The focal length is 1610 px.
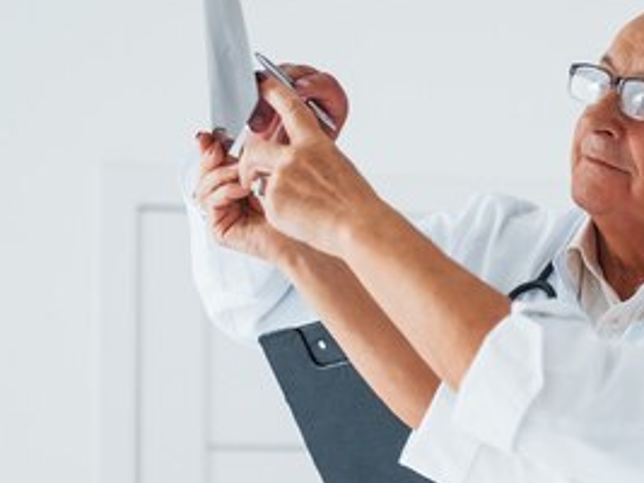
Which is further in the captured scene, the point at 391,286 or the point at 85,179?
the point at 85,179

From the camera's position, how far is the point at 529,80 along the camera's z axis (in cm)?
364

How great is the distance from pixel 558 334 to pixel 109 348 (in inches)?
97.2

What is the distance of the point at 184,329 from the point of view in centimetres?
342

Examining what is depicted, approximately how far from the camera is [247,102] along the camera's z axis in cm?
129

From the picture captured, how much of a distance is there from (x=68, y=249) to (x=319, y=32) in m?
0.73

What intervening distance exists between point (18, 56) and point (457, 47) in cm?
96

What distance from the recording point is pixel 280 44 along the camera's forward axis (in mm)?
3596

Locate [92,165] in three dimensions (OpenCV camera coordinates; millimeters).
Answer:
(-484, -160, 3470)

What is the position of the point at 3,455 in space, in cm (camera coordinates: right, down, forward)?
(-65, 44, 334)

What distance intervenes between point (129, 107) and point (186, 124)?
0.13 meters

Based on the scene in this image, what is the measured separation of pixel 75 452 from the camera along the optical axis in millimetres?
3351

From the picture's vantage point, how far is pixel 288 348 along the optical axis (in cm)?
154

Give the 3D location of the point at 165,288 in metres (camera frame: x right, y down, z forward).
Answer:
(-0.33, 0.10, 3.44)

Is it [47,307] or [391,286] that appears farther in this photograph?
[47,307]

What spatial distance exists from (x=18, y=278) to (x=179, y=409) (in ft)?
1.42

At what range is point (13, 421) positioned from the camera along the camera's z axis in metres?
3.35

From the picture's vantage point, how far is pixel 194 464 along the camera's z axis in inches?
133

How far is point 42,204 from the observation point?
345cm

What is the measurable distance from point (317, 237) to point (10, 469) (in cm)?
236
